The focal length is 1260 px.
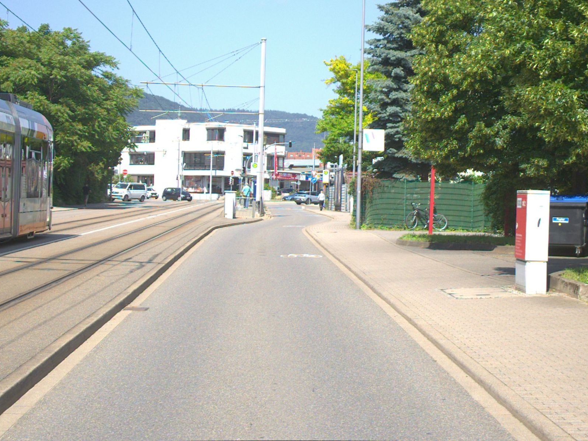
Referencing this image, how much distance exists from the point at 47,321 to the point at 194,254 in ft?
53.6

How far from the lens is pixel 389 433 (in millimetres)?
8112

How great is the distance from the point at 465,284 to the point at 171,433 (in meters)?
12.1

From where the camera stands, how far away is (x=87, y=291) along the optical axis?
16.8m

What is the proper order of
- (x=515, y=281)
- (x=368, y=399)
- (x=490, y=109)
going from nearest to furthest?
(x=368, y=399), (x=515, y=281), (x=490, y=109)

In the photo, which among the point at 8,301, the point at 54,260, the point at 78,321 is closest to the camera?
the point at 78,321

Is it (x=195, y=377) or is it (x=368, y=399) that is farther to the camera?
(x=195, y=377)

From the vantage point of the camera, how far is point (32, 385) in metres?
9.42

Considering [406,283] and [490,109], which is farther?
[490,109]

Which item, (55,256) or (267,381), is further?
(55,256)

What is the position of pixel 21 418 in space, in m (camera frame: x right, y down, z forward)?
(-1.81, 1.31, 8.36)

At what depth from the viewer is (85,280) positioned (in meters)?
18.7

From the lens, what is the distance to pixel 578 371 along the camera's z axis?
35.1 feet

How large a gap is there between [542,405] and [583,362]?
241 centimetres

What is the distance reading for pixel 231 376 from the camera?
34.1 feet

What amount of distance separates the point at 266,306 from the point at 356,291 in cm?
278

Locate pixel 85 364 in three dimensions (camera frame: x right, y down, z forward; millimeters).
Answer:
(-1828, 1253, 11003)

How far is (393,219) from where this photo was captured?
4719 centimetres

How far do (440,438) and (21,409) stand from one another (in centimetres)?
288

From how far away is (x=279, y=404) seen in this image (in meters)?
9.16

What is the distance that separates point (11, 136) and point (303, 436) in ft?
64.4

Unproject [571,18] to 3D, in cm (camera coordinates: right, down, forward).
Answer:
(437, -317, 1987)

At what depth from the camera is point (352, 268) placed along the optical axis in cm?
2457
